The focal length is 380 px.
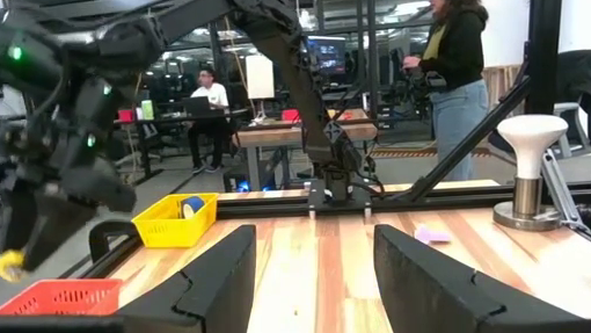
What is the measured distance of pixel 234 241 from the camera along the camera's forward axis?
0.09m

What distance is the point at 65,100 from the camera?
373mm

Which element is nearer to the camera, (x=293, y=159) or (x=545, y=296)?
(x=545, y=296)

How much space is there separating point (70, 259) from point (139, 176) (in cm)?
197.4

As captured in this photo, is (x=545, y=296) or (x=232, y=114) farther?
(x=232, y=114)

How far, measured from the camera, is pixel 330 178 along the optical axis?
744 mm

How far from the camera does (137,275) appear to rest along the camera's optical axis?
21.89 inches

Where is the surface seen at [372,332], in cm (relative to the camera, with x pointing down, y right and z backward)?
(17.6, 8.2, -39.7)

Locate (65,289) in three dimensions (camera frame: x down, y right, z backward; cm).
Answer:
(14.5, -27.2, -42.8)

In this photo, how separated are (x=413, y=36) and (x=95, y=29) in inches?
180.24

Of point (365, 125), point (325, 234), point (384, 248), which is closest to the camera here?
point (384, 248)

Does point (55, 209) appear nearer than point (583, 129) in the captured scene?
Yes

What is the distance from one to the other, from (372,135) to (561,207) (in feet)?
4.55

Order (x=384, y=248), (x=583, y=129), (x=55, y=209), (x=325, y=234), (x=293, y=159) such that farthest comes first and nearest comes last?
(x=293, y=159) > (x=583, y=129) > (x=325, y=234) > (x=55, y=209) > (x=384, y=248)

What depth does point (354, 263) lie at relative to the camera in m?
0.55

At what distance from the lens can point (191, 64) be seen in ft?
14.43

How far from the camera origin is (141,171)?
4689mm

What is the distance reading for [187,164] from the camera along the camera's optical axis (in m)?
4.88

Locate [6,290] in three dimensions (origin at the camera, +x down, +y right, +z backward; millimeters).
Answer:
(766, -1787, -2219)

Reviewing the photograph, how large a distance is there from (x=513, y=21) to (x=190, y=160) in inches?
156.88

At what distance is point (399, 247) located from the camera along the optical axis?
0.291 feet

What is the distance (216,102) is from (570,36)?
10.780 feet

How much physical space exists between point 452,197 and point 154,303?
76.0cm
